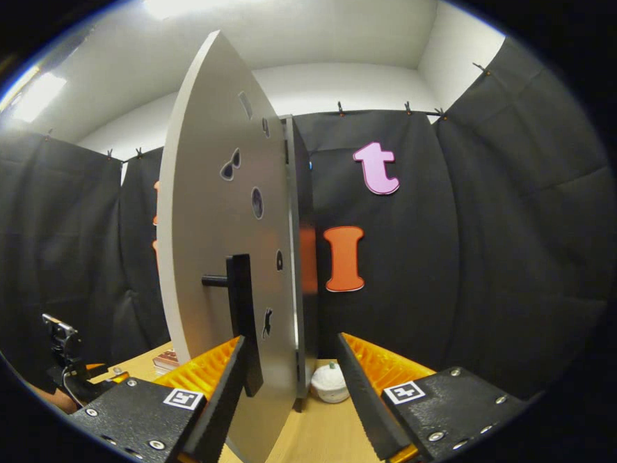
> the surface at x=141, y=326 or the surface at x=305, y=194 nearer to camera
the surface at x=305, y=194
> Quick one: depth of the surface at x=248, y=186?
approximately 252 mm
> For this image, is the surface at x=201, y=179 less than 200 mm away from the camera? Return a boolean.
true
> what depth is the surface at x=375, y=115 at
approximately 770 mm
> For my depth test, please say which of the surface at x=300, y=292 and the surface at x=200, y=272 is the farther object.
the surface at x=300, y=292
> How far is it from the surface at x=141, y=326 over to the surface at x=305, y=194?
approximately 1063 mm
